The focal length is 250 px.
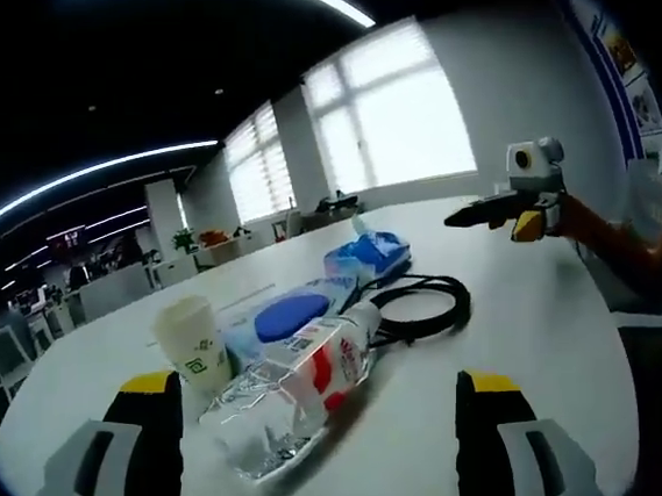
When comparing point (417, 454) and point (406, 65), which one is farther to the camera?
point (406, 65)

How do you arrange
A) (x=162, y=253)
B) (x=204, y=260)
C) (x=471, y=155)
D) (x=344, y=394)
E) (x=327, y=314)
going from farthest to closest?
1. (x=162, y=253)
2. (x=204, y=260)
3. (x=471, y=155)
4. (x=327, y=314)
5. (x=344, y=394)

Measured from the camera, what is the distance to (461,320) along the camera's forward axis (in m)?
0.222

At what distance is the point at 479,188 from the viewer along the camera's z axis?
1873 millimetres

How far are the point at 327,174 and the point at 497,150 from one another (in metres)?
2.030

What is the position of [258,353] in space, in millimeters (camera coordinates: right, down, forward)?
(-73, 107, 228)

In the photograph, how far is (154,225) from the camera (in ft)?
14.711

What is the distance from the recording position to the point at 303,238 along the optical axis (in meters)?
1.121

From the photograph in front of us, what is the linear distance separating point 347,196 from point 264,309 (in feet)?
7.345

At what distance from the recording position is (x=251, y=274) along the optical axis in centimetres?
65.8

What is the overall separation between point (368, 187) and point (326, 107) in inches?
47.76

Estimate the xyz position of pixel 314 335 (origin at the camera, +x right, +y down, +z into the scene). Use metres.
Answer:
(-0.011, 0.061, 0.164)

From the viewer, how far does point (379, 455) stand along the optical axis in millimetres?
106

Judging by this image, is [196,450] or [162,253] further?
[162,253]

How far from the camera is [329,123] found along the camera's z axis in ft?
9.316

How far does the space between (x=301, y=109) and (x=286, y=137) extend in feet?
1.643

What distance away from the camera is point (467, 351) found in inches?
6.88

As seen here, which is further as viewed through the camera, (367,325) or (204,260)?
(204,260)

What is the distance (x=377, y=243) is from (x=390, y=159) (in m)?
2.331

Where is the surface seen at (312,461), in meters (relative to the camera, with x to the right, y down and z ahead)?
(-0.011, 0.132, 0.110)

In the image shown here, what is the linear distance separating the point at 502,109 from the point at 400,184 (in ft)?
4.333

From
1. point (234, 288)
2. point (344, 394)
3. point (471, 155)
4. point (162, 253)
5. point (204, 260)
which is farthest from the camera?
point (162, 253)

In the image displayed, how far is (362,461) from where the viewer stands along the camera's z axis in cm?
10.4
